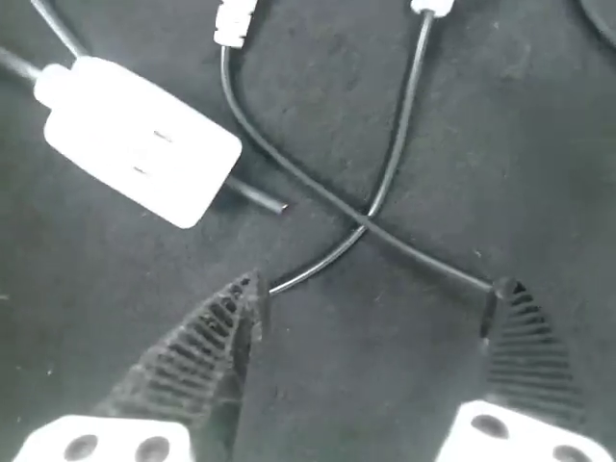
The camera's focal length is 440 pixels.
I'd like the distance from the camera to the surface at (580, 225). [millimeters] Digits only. 166
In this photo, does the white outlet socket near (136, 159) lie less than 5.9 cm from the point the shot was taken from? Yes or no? No.
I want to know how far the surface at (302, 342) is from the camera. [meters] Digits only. 0.170
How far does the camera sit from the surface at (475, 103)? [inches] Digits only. 6.0
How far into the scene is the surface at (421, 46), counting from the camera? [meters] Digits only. 0.146
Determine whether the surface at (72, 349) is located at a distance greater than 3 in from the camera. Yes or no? Yes.
